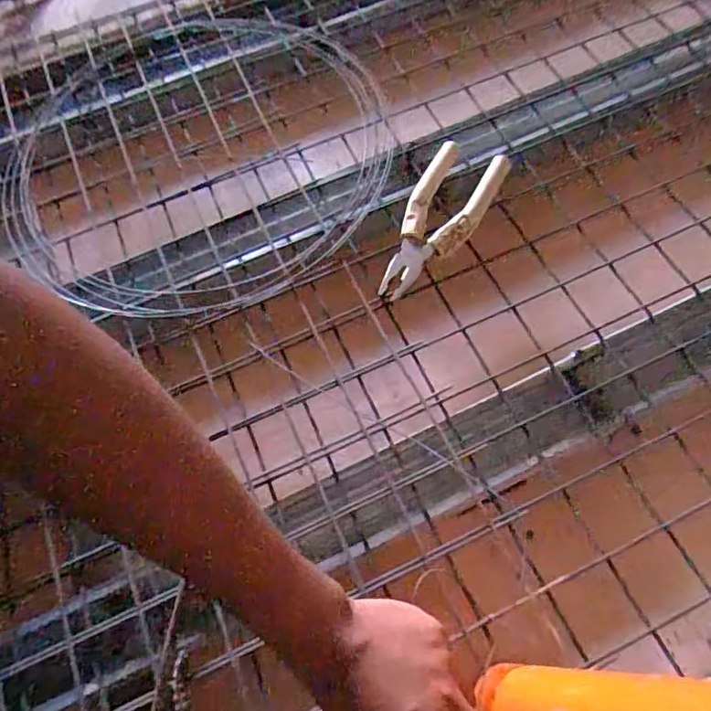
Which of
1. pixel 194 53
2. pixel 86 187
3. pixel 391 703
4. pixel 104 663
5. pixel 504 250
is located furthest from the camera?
pixel 194 53

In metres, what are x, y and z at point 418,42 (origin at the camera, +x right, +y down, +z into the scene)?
(0.096, -0.479, 0.832)

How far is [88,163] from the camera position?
2.181 feet

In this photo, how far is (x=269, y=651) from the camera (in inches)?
16.06

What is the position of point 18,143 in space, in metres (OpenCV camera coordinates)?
(-0.414, -0.260, 0.668)

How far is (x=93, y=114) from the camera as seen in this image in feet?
2.24

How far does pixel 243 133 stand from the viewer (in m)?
0.67

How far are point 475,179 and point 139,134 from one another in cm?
40.7

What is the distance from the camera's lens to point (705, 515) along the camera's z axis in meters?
0.45

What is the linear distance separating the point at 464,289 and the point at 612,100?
36.1 cm

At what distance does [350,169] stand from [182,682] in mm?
527

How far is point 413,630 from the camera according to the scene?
350 mm

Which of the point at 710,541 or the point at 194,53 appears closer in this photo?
the point at 710,541

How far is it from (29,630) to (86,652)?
0.166 ft

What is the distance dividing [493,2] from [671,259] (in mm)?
531

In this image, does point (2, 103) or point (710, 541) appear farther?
point (2, 103)

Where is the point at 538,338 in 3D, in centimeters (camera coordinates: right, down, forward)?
(17.8, -1.6, 52.7)

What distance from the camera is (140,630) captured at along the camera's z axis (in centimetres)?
42.3

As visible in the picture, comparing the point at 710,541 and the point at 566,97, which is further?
the point at 566,97

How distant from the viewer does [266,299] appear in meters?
0.55

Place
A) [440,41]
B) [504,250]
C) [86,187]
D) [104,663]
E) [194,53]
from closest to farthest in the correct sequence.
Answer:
[104,663], [504,250], [86,187], [194,53], [440,41]

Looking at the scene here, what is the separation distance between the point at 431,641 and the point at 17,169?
664 mm

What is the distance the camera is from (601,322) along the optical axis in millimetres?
529
